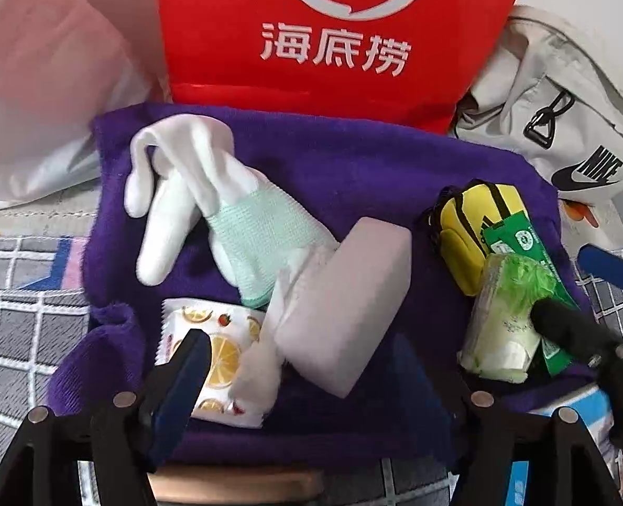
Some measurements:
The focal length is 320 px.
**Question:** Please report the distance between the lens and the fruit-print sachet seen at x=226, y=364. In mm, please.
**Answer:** 158 millimeters.

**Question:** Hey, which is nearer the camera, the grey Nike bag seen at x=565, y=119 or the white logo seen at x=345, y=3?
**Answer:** The white logo.

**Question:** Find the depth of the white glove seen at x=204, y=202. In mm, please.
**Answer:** 142 millimeters.

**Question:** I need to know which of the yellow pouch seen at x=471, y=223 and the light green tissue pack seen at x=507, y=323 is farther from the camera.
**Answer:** The yellow pouch.

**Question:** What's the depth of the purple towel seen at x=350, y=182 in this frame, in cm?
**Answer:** 23.1 centimeters.

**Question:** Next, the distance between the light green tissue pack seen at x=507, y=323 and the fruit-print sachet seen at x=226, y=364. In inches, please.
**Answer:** 6.4 inches.

